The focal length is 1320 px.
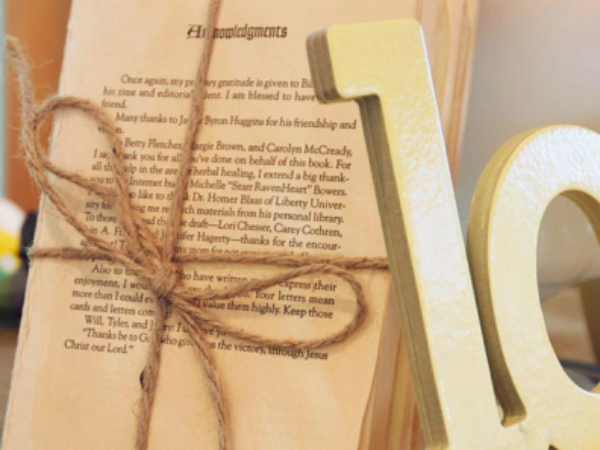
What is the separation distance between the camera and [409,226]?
0.55 m

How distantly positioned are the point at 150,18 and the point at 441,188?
0.71ft

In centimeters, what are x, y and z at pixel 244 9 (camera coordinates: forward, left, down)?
(68, 3, -11)

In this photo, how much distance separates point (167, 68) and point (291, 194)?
103 millimetres

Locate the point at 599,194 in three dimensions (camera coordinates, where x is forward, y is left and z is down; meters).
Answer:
(0.64, -0.15, -0.01)

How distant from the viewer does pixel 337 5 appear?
2.19ft

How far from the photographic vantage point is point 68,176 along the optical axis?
67cm

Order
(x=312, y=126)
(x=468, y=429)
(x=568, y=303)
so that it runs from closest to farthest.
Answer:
(x=468, y=429)
(x=312, y=126)
(x=568, y=303)

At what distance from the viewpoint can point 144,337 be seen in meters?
0.66

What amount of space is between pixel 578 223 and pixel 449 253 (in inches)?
10.4

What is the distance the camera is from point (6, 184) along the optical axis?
2270 mm

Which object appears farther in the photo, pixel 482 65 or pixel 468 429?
pixel 482 65

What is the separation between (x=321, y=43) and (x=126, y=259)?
0.18 meters

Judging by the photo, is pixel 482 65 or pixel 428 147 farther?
pixel 482 65

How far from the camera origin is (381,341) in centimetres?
62

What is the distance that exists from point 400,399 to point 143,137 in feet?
0.62

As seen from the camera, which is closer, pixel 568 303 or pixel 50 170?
pixel 50 170

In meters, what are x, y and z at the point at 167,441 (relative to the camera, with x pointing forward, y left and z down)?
(0.64, 0.06, 0.11)

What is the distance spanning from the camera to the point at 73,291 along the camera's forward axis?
2.23 feet

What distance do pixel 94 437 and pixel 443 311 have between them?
205mm

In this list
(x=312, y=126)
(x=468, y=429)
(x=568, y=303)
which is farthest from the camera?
(x=568, y=303)

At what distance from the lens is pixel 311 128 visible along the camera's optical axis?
655 millimetres

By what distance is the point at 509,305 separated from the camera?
0.58 meters
